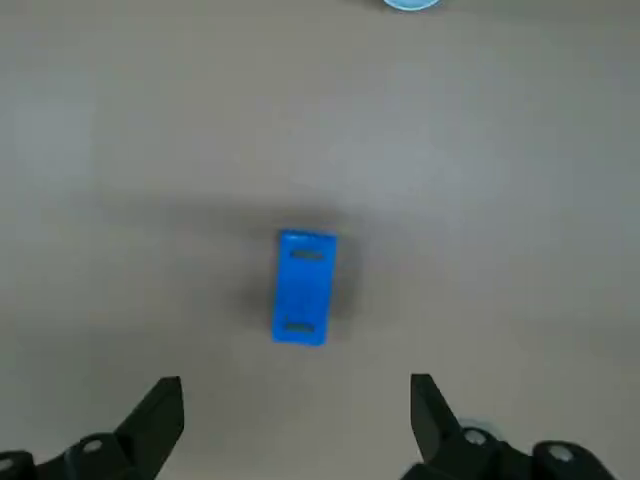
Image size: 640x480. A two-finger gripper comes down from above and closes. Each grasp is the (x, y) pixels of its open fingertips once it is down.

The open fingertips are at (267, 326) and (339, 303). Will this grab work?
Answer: Yes

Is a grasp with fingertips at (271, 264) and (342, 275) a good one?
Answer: Yes

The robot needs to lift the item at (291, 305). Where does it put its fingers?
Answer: [[269, 281], [341, 289]]

